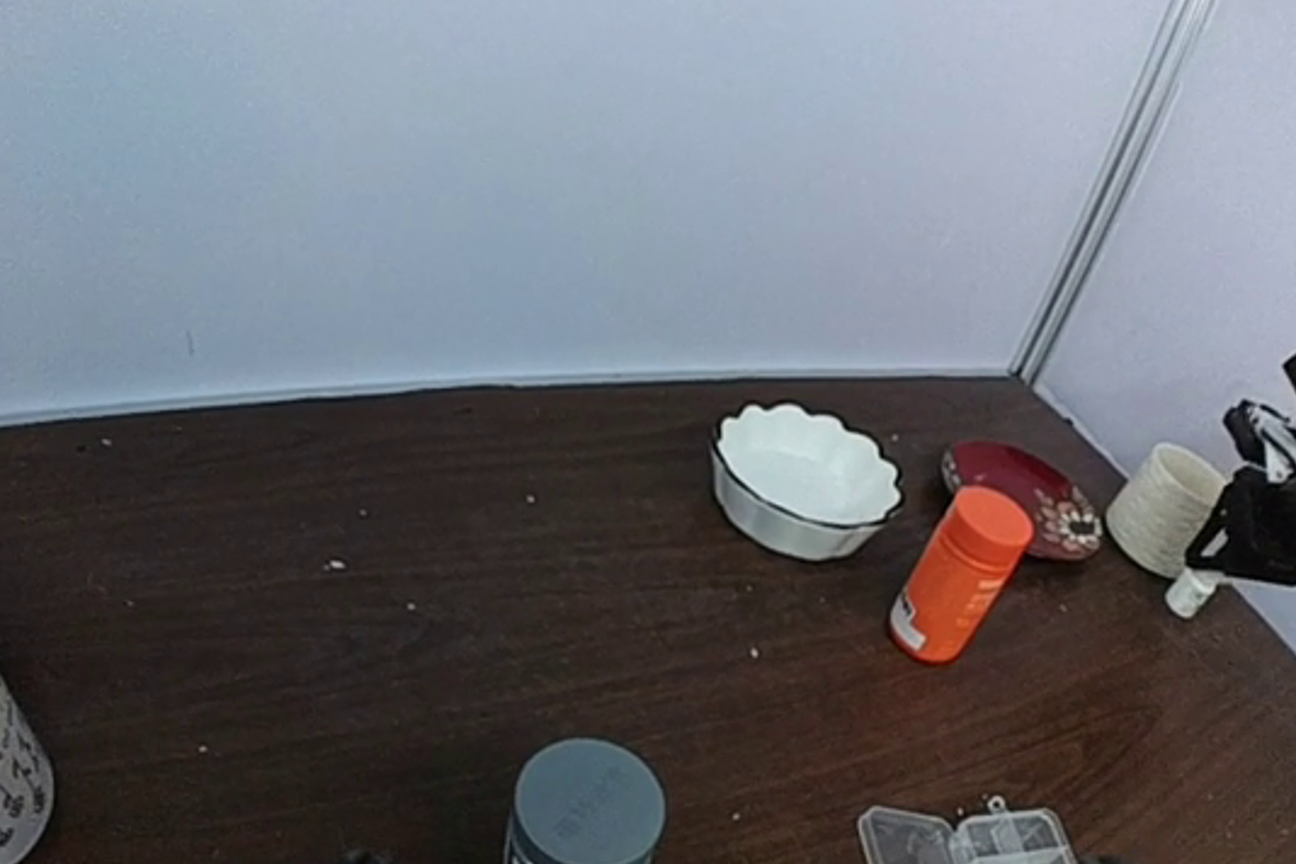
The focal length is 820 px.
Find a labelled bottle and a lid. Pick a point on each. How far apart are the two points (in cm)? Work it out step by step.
Labelled bottle: at (981, 537), depth ≈ 44.8 cm
Lid: at (588, 819), depth ≈ 25.3 cm
Offset across the image ≈ 20.7 cm
Depth offset = 44.8 - 25.3 = 19.5 cm
Straight-line distance = √(offset across the image² + depth offset²) = √(20.7² + 19.5²) = 28.4 cm
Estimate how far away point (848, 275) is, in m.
0.751
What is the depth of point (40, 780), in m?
0.259
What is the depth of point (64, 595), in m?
0.357
